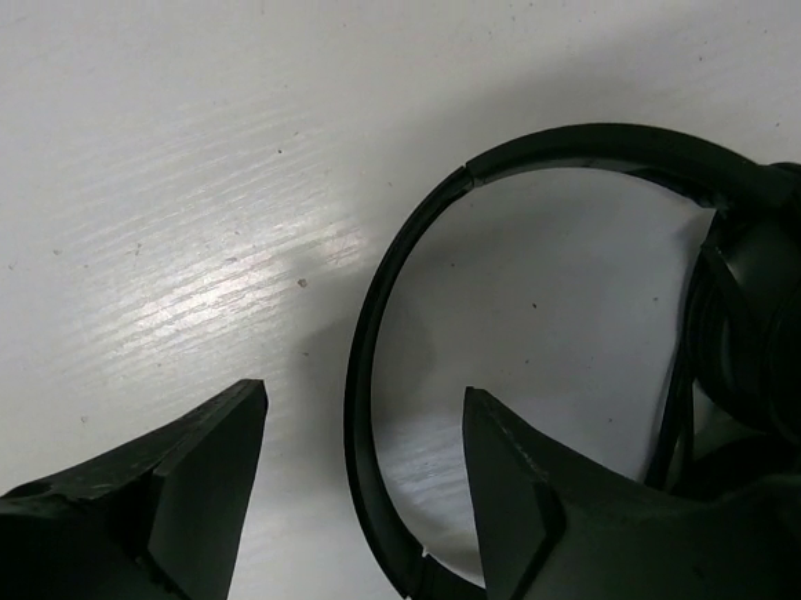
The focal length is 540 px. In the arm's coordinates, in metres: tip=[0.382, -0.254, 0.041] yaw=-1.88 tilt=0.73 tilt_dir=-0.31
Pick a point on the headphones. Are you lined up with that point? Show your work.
Headphones: at (750, 337)
Where the gripper would land if it went straight down: (362, 381)
Gap right in the picture ≈ 0.102 m
Gap up in the picture ≈ 0.018 m
Picture right, in the arm's axes = (cos(yaw), sin(yaw)) = (cos(-1.88), sin(-1.88)) = (-0.304, -0.953)
Picture up, in the arm's axes = (-sin(yaw), cos(yaw)) = (0.953, -0.304)
Move = gap right × picture right + gap up × picture up = 0.102 × (-0.304, -0.953) + 0.018 × (0.953, -0.304) = (-0.014, -0.103) m
Goal = tip + move = (0.382, -0.254) + (-0.014, -0.103) = (0.368, -0.357) m
Length of the move = √((-0.014)² + (-0.103)²) = 0.104 m
Lined up (within 0.02 m)? 0.104 ≥ 0.02, so no
